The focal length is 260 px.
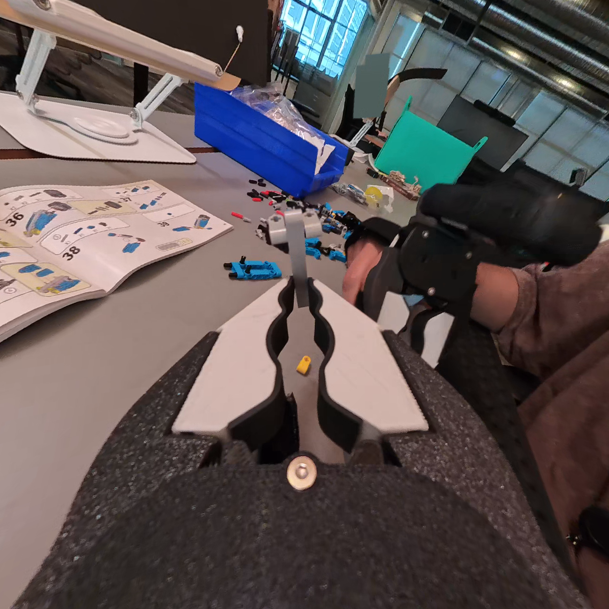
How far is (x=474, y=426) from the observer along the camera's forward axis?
0.209 feet

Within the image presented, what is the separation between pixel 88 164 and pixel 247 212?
0.196 metres

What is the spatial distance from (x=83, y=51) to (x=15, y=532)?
11.694 ft

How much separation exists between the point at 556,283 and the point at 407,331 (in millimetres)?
221

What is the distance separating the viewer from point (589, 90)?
426.0 cm

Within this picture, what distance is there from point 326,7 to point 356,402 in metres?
7.356

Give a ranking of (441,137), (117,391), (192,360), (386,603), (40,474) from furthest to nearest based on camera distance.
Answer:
(441,137)
(117,391)
(40,474)
(192,360)
(386,603)

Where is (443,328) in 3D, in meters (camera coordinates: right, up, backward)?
(0.114, -0.020, -0.213)

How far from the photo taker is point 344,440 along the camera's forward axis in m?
0.073

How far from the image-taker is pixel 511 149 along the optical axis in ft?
15.744

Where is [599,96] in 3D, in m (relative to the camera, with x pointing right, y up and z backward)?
(4.838, 3.406, -4.241)

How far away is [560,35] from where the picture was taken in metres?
3.641

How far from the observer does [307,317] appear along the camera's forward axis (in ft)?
0.929

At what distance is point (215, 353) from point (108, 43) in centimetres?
37.1

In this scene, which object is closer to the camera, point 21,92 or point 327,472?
point 327,472

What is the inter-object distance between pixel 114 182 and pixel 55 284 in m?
0.199

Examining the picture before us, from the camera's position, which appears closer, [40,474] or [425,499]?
[425,499]

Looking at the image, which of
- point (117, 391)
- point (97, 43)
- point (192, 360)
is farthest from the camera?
point (97, 43)

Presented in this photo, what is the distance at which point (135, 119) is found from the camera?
1.417ft

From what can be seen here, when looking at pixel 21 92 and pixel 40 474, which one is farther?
pixel 21 92

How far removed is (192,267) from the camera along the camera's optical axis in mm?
265

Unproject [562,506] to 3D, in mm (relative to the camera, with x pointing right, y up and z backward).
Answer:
(236, -184, -235)

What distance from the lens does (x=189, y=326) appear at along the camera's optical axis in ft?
0.702
